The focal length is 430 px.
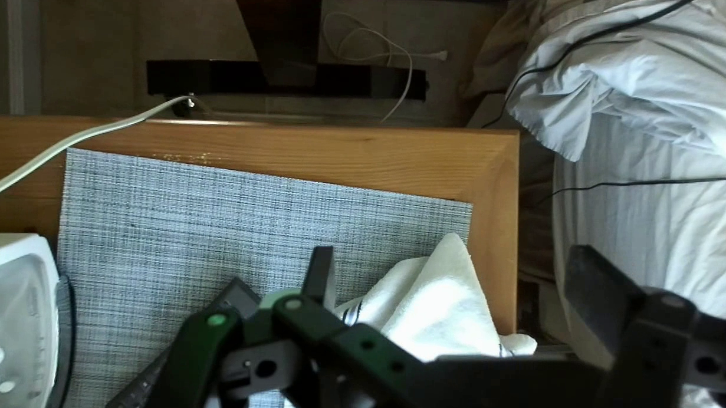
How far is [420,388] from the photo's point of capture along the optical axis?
0.253ft

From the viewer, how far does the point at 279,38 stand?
69.3 centimetres

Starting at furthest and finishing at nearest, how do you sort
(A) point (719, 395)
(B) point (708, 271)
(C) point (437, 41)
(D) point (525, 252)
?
(C) point (437, 41), (D) point (525, 252), (B) point (708, 271), (A) point (719, 395)

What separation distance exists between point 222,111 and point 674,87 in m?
0.900

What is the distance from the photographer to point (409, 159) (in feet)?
1.669

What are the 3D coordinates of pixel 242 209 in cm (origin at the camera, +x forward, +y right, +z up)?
(48.9, -13.6, -0.6)

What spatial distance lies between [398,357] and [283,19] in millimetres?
636

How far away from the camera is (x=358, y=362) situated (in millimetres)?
86

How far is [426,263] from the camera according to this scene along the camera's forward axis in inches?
19.16

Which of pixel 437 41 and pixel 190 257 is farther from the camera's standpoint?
pixel 437 41

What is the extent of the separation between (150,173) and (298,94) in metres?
0.588

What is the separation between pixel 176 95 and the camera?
995 mm

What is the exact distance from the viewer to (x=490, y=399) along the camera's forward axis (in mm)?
79

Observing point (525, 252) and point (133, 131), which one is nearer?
point (133, 131)

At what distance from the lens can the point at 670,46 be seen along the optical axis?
1.771 ft

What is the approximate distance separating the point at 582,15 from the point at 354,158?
40.1 cm

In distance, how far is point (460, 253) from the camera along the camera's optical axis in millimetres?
476

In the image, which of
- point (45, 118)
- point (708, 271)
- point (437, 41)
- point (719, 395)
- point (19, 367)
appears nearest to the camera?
point (719, 395)

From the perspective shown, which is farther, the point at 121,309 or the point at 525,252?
the point at 525,252

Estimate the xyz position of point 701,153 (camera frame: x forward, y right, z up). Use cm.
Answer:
(57.9, 45.9, 6.8)

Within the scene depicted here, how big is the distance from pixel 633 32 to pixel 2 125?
75.0cm

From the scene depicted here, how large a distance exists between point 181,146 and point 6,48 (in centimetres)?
80.0

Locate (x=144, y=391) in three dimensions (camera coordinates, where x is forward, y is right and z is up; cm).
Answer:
(45.9, -23.0, -19.9)
